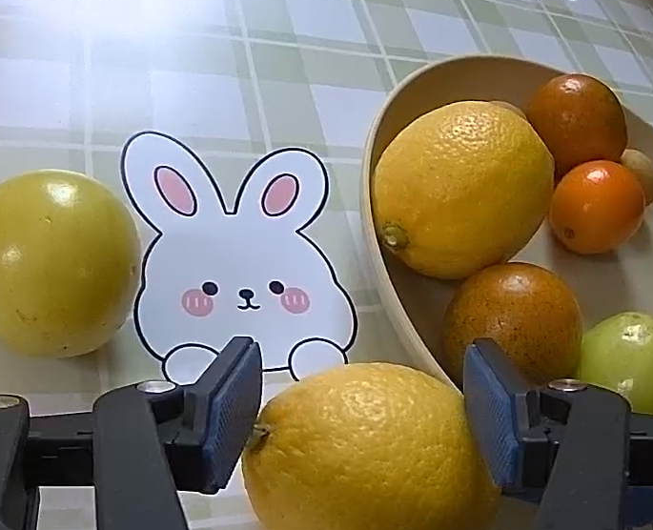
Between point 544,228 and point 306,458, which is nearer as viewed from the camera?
point 306,458

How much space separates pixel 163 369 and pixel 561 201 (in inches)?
6.24

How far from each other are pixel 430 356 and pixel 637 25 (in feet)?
1.152

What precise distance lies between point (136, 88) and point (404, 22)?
0.476ft

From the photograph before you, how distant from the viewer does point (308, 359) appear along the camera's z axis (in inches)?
8.39

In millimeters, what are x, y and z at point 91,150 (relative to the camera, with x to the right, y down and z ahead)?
(-77, -36, 222)

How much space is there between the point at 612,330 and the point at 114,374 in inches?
5.76

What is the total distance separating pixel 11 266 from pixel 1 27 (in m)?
0.128

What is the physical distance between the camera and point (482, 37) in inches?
13.57

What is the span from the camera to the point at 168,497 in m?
0.076

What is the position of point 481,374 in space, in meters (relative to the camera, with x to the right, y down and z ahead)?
(0.029, 0.021, 0.132)

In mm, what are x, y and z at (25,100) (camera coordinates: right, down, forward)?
(-103, -53, 222)

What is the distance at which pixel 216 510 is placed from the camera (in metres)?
0.179

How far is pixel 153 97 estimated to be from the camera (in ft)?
0.802

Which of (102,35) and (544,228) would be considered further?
(544,228)

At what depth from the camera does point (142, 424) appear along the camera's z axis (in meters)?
0.093

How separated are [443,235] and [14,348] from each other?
0.402 feet

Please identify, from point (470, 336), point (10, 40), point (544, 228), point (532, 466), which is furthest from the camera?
point (544, 228)

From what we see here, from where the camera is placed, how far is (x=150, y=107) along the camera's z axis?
0.241 m

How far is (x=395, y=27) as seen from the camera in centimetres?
32.0

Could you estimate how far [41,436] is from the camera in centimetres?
9.4

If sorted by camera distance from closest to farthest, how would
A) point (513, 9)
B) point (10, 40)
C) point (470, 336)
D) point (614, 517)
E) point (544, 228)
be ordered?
point (614, 517) → point (470, 336) → point (10, 40) → point (544, 228) → point (513, 9)

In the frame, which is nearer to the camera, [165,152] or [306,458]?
[306,458]
